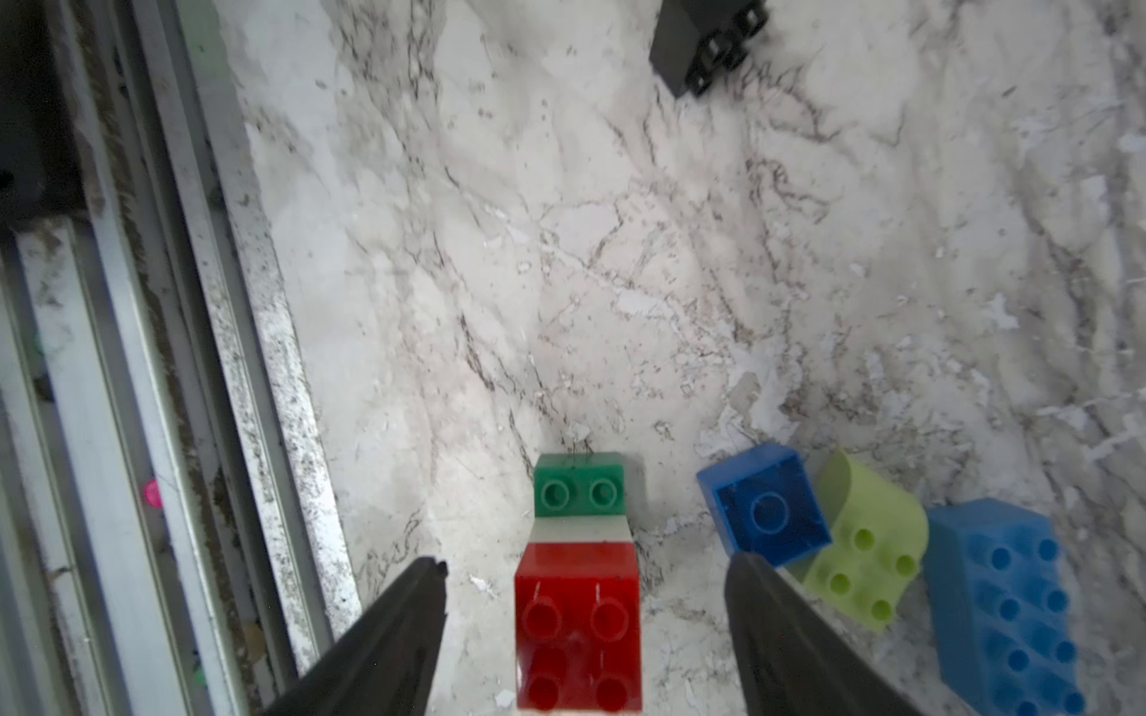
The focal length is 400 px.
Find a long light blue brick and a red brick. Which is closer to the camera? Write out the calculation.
Long light blue brick: at (1004, 607), depth ≈ 13.8 cm
Red brick: at (577, 625), depth ≈ 9.8 cm
Depths: 9.8 < 13.8
Closer to the camera: red brick
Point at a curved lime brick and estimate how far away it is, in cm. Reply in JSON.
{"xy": [869, 544], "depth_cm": 13.6}
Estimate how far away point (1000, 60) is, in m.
0.16
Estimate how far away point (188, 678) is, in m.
0.16
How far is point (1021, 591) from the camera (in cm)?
13.8
